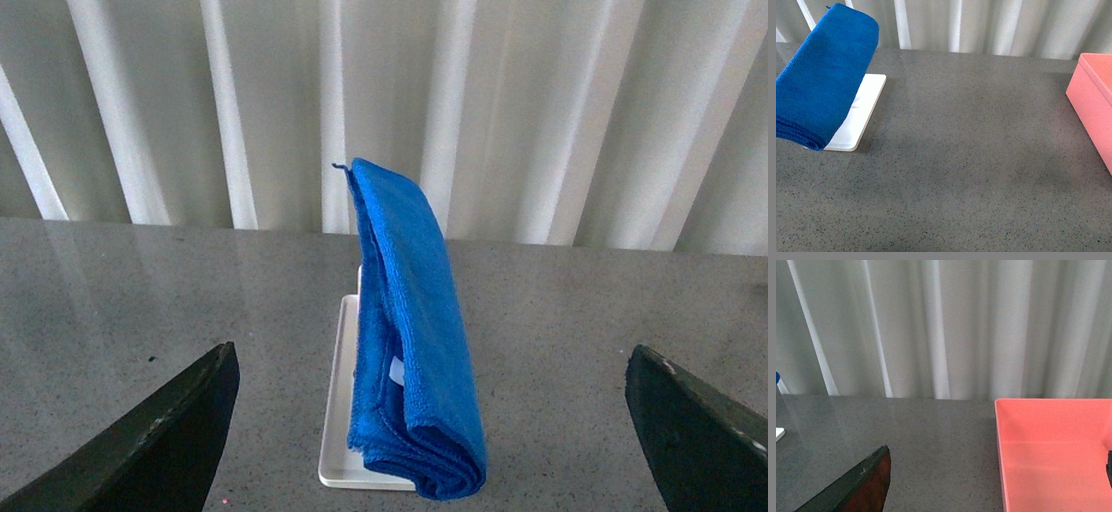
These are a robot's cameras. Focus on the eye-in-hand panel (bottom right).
[INFO] fingertip offset to the open bin located at (x=1065, y=485): Right by 14.8 cm / down by 28.4 cm / forward by 23.3 cm
